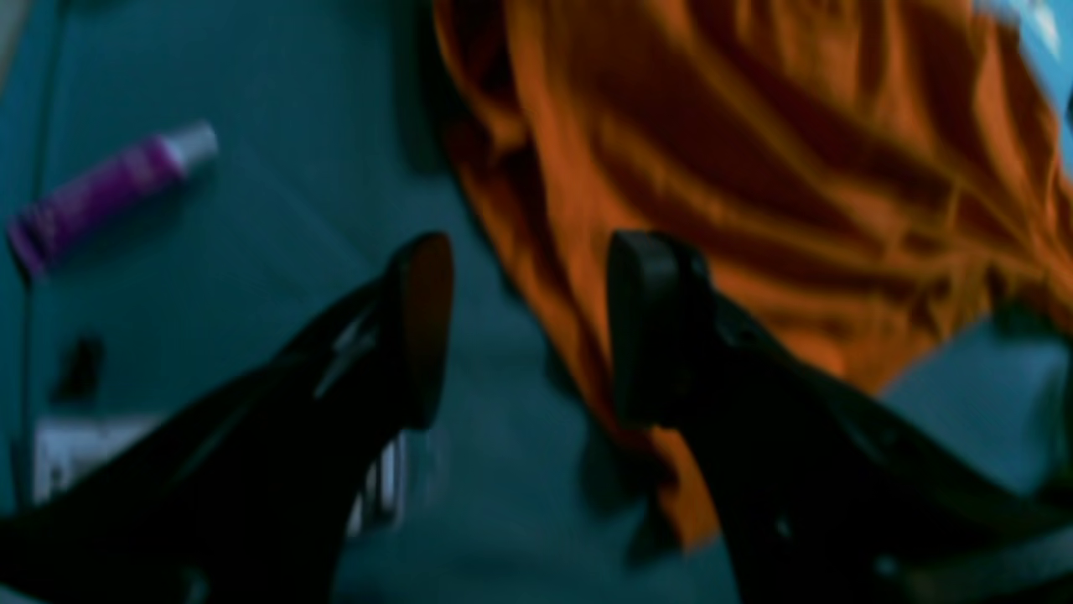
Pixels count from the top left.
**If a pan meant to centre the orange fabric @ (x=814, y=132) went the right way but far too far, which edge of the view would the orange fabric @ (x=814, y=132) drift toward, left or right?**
left

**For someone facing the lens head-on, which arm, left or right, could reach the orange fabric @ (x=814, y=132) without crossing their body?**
left

